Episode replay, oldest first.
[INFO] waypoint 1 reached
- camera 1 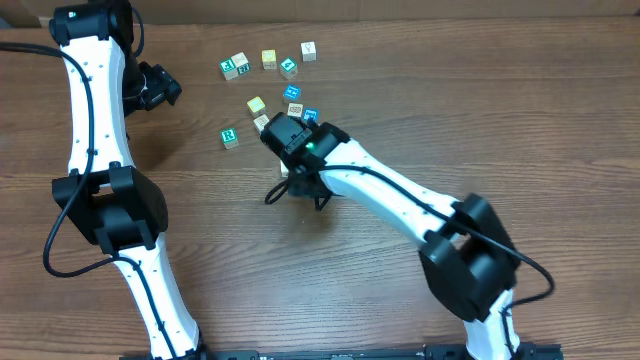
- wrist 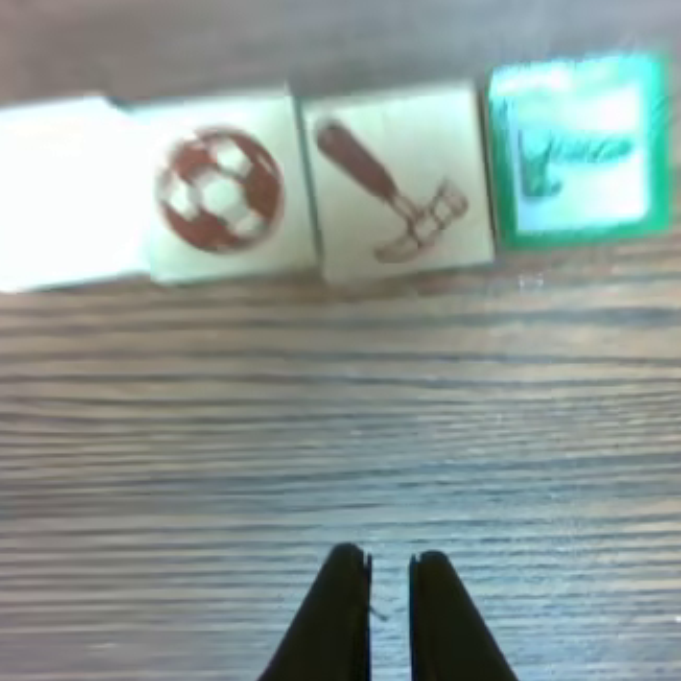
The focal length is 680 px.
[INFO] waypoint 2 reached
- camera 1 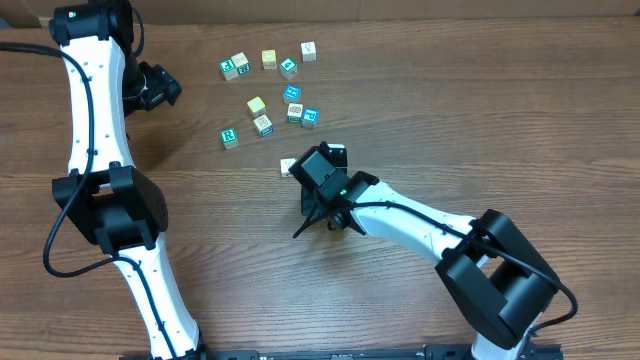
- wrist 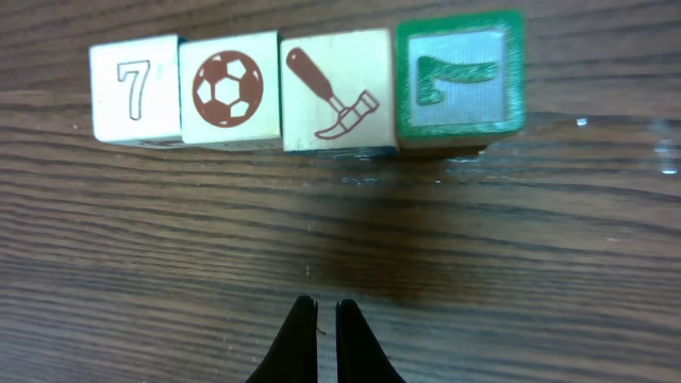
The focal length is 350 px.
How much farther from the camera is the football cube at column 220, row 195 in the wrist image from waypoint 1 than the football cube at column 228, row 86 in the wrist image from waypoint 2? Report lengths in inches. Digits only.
0.8
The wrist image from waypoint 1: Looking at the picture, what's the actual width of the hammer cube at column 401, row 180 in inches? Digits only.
1.2
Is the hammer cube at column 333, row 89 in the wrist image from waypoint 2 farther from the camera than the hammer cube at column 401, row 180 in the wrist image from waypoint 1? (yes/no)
No
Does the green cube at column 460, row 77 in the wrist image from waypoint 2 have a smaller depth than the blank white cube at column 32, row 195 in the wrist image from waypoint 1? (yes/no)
Yes
